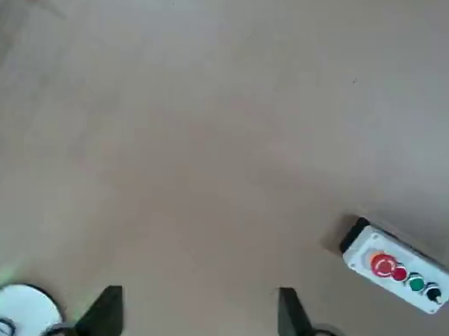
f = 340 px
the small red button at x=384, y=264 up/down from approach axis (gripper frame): down 10.7 cm
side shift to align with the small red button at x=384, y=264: right 25.2 cm
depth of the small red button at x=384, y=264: 50.4 cm
